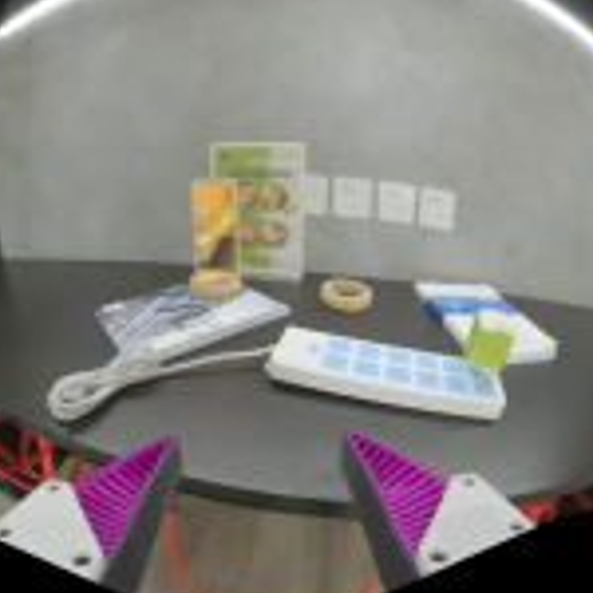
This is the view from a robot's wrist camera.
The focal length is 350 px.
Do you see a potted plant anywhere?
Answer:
nope
How much distance separates the camera from the surface at <468, 357>? Round it.
Answer:
0.42 m
How far from the surface at <468, 187> is the surface at <69, 96>? Round it.
Answer:
1.09 m
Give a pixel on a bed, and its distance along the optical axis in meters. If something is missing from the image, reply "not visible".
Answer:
not visible
Find a power strip. Give the pixel, then the depth in meters. If something is missing from the image, reply "not visible".
Answer:
<385, 369>, 0.43 m
